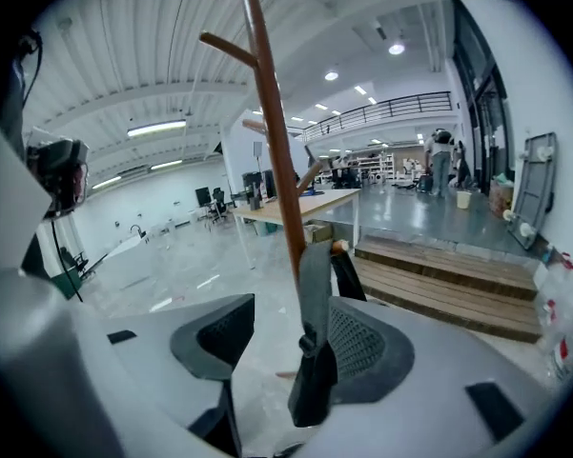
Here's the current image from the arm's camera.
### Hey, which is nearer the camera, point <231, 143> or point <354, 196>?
That would be point <354, 196>.

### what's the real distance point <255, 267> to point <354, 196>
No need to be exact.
Around 145 centimeters.

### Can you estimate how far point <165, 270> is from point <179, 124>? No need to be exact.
The distance is about 282 centimeters.

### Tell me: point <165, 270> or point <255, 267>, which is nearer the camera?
The closer one is point <255, 267>.

